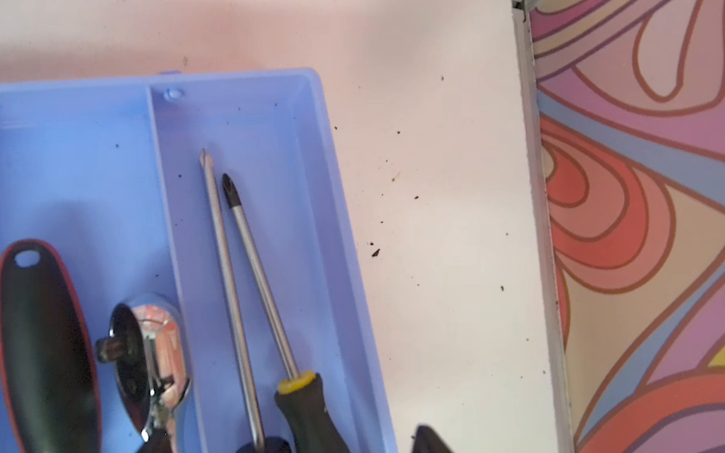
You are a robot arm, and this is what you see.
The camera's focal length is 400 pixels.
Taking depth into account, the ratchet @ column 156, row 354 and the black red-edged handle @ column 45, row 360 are 3.0cm apart.
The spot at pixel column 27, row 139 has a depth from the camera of 11.5cm.
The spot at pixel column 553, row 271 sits 43.1cm from the camera.
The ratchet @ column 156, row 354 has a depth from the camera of 10.9cm.
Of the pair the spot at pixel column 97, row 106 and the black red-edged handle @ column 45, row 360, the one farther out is the spot at pixel column 97, row 106.
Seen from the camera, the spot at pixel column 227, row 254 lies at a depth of 13.5cm.
